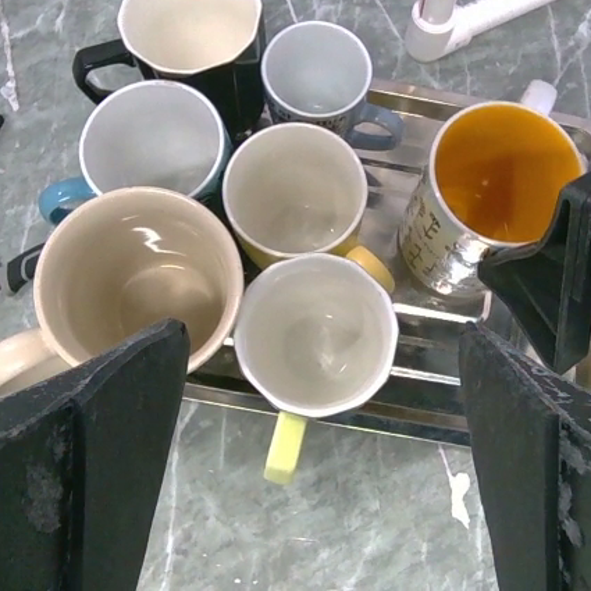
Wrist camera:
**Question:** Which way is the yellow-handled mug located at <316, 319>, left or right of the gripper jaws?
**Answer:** left

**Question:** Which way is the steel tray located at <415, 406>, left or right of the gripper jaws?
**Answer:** right

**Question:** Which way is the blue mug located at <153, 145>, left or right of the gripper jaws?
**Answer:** left

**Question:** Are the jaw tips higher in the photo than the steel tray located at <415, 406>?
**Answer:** yes

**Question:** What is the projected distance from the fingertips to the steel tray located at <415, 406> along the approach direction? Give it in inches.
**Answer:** 4.0 inches

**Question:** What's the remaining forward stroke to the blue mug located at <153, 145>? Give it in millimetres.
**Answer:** 206 millimetres

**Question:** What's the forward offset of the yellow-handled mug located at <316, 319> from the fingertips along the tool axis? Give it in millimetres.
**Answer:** 135 millimetres

